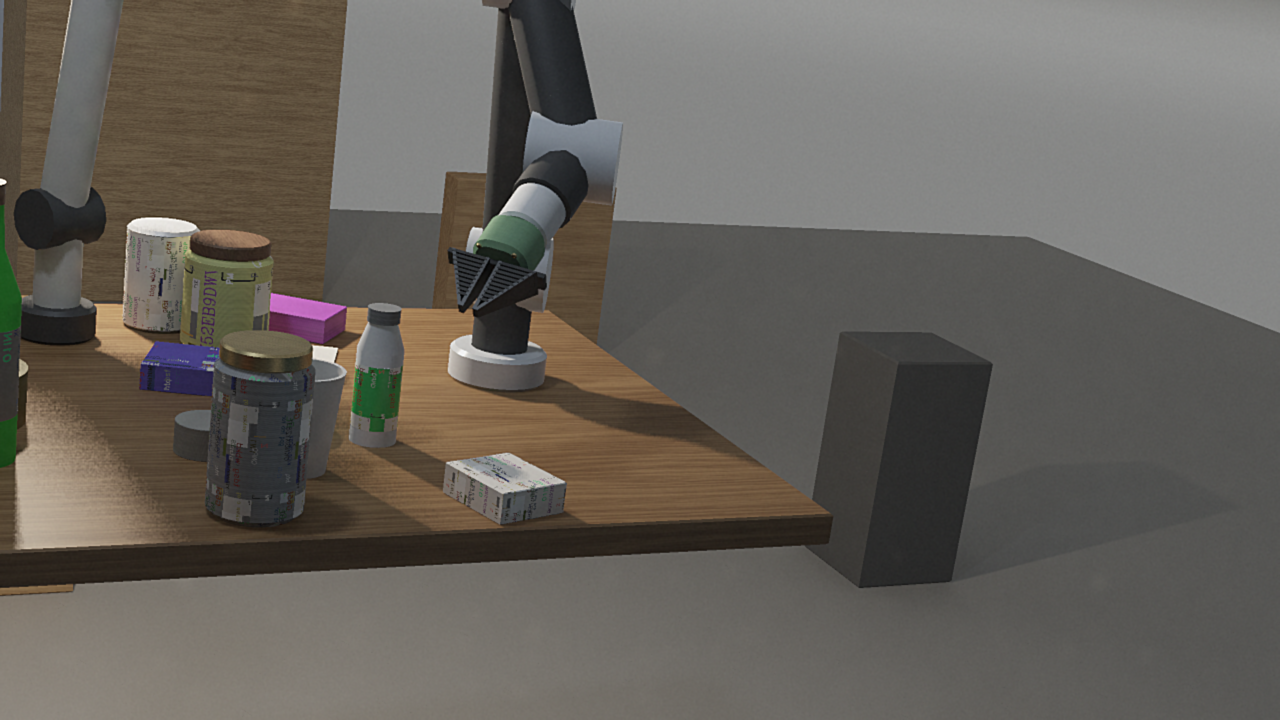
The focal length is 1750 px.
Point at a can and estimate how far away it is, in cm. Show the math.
Location: (155, 274)
Endpoints: (143, 331), (165, 218)
Span in pixels = sqrt((165 - 143)^2 + (331 - 218)^2) = 115 px
Physical span ≈ 12.2 cm
Distance from the camera = focal length * physical span / span in pixels = 1750 * 12.2 / 115 = 185.7 cm
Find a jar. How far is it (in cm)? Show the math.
Location: (260, 428)
Endpoints: (251, 526), (267, 331)
Span in pixels = sqrt((267 - 251)^2 + (526 - 331)^2) = 196 px
Physical span ≈ 15.2 cm
Distance from the camera = focal length * physical span / span in pixels = 1750 * 15.2 / 196 = 135.7 cm
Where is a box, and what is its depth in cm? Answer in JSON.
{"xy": [179, 369], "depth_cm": 165.7}
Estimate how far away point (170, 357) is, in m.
1.68
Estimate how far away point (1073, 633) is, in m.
3.38
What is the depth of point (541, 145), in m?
1.59
